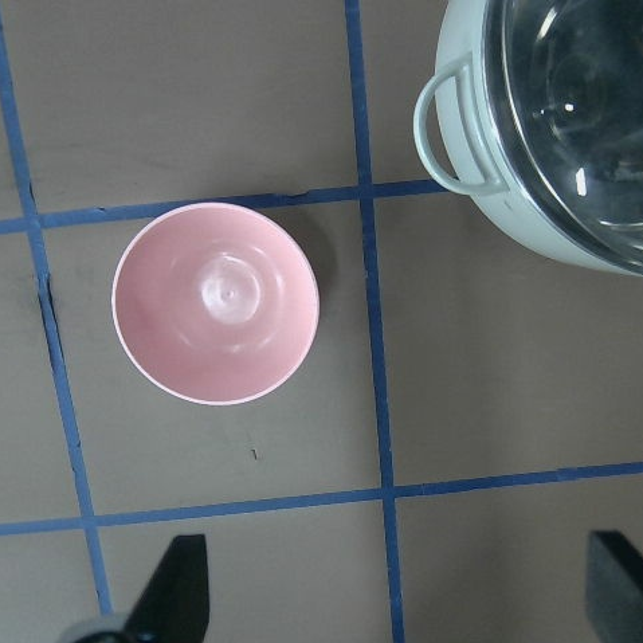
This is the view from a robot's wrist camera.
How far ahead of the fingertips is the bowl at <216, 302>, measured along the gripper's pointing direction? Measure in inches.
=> Something like 11.7 in.
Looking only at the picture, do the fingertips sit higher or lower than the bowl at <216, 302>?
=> In the picture, the fingertips appear lower than the bowl at <216, 302>.
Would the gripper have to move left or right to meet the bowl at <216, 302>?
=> Left, I think.
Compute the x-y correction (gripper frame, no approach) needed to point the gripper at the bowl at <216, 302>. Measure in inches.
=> Go 4.2 in left and 1.7 in up.
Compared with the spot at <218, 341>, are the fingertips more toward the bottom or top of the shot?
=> The fingertips are nearer the bottom of the shot than the spot at <218, 341>.
